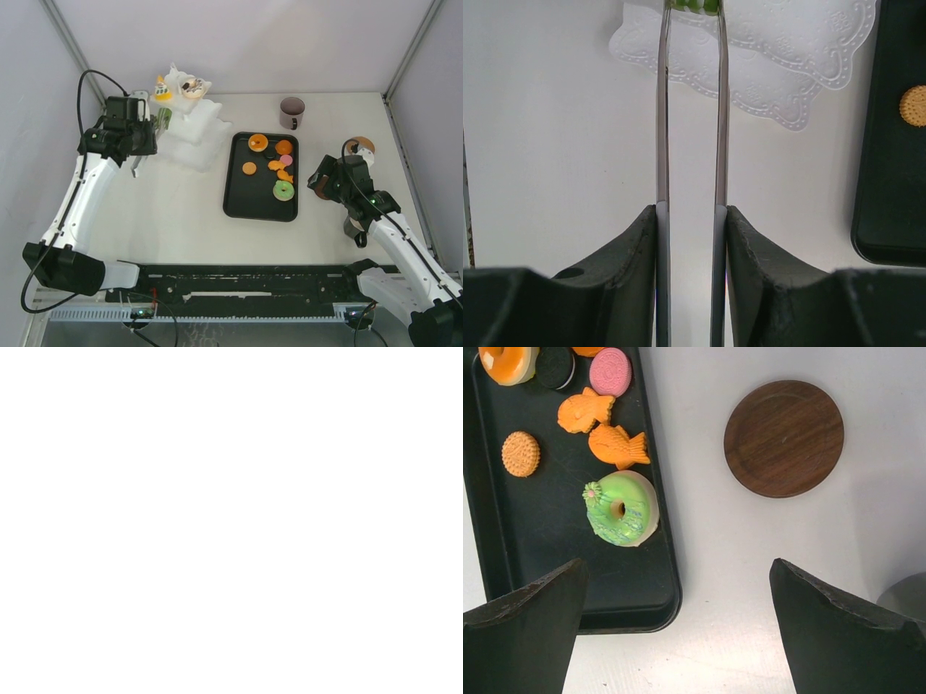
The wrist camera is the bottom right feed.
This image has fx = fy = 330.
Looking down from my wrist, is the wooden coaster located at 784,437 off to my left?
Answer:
no
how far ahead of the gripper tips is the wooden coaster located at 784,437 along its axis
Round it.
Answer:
Estimated 0.13 m.
